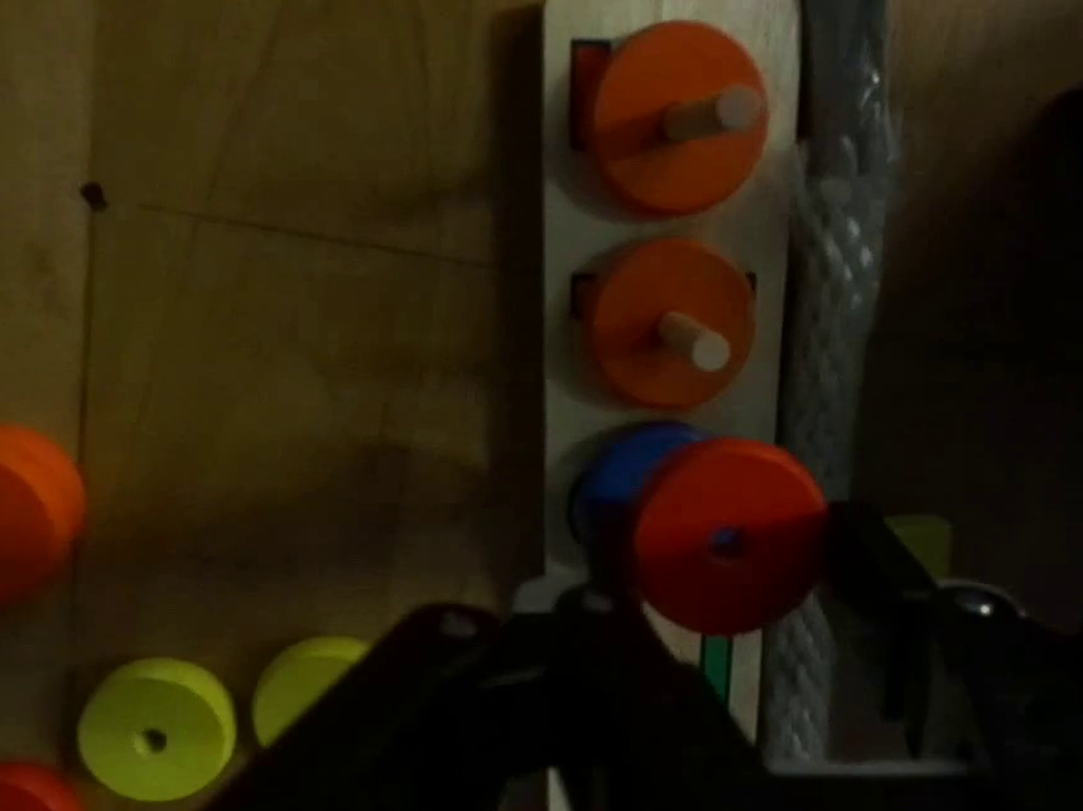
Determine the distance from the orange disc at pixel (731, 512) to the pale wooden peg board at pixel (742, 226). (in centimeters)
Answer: Somewhere around 7 centimeters.
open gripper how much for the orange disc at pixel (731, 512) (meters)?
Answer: Around 0.03 meters across.
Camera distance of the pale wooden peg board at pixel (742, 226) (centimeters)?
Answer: Roughly 20 centimeters from the viewpoint.
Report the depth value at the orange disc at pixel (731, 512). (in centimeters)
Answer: Estimated at 16 centimeters.
